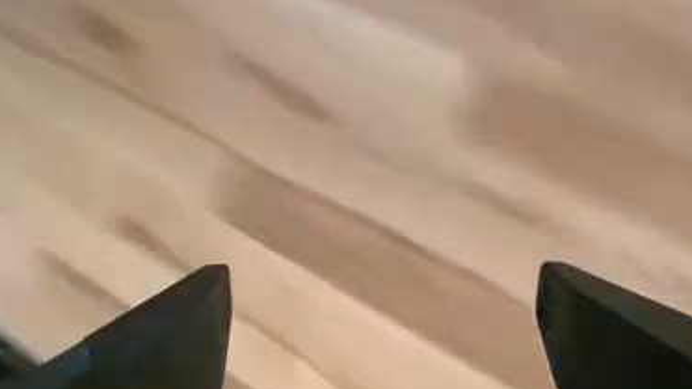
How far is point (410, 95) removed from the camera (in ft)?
0.906

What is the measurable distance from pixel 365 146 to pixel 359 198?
2.6 cm

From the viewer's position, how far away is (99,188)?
37.1cm

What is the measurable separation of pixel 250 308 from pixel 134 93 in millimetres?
139

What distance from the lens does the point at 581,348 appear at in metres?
0.092

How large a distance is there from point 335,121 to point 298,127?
0.021 meters

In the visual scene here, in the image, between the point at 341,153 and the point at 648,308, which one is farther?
the point at 341,153

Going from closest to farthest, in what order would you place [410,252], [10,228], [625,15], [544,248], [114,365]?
1. [114,365]
2. [625,15]
3. [544,248]
4. [410,252]
5. [10,228]

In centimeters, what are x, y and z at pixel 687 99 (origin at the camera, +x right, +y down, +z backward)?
(13.1, -3.6, -23.1)

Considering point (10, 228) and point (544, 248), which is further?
point (10, 228)

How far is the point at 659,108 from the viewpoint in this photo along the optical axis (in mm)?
236

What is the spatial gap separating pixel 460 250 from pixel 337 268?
0.216 feet

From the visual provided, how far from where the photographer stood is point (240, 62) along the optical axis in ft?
1.014

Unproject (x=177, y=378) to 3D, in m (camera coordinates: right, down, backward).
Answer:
(-0.022, 0.024, -0.078)

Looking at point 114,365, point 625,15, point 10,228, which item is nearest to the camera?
point 114,365

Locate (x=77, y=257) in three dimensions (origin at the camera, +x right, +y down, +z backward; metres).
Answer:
(-0.177, 0.042, -0.393)

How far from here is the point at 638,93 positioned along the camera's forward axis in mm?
238

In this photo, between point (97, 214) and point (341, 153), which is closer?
point (341, 153)

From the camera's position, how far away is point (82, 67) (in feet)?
1.164

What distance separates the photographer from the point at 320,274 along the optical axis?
31.8 centimetres

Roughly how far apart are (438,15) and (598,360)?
0.667 ft

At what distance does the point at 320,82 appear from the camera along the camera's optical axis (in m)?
0.293

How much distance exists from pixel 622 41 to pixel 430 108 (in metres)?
0.082
